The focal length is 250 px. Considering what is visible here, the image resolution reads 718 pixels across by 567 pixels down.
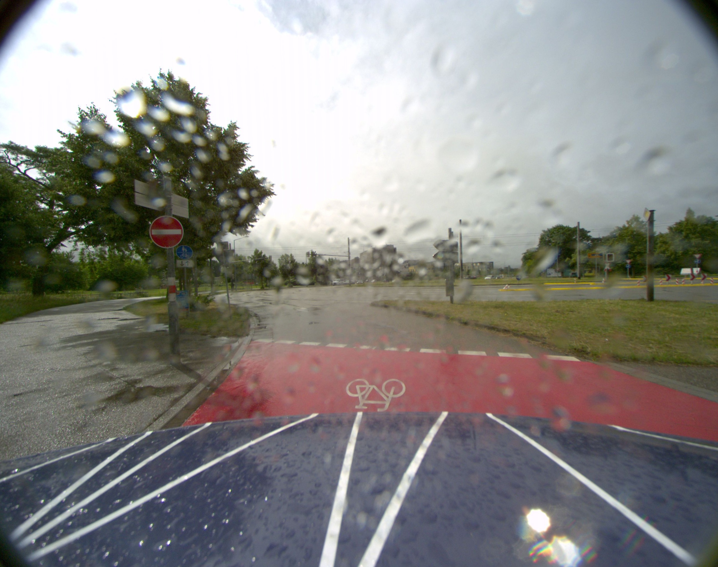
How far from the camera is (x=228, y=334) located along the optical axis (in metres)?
7.71

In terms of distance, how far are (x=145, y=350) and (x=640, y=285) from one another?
97.0 feet

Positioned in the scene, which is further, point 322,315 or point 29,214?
point 29,214

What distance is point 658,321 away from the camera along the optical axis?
6.83 metres

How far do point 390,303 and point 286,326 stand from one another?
20.4 ft

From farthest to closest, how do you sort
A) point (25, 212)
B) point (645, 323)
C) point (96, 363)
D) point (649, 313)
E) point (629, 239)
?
1. point (629, 239)
2. point (25, 212)
3. point (649, 313)
4. point (645, 323)
5. point (96, 363)

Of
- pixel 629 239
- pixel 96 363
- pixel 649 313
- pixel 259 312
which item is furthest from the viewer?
pixel 629 239

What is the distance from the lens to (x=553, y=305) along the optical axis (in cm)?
1073

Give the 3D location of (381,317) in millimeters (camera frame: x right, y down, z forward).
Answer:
(832, 1259, 10254)

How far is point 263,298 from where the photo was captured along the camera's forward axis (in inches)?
901

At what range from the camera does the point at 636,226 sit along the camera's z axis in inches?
2075

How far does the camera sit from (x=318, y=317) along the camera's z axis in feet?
35.7

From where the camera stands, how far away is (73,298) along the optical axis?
23.1 meters

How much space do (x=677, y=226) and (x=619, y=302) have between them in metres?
60.5

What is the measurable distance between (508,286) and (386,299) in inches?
544

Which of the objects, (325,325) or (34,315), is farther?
(34,315)

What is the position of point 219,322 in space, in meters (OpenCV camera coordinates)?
(-5.61, 1.44, 10.07)

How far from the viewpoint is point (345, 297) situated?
821 inches

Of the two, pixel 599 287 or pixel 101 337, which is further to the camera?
pixel 599 287

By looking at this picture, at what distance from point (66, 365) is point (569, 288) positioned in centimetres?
2605

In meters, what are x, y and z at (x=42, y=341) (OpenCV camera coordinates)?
(-9.49, 1.65, 7.52)

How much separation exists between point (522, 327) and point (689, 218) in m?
67.2

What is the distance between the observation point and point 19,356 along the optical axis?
235 inches
